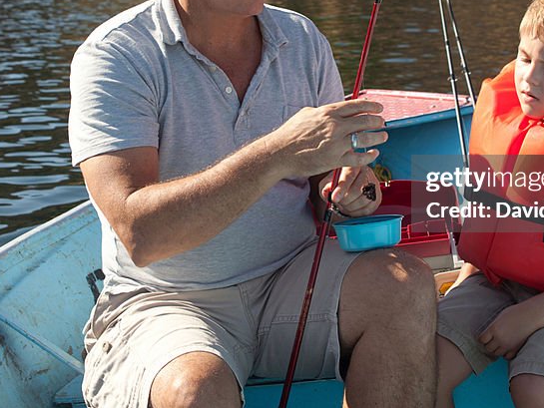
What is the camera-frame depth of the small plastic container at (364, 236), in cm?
256.6
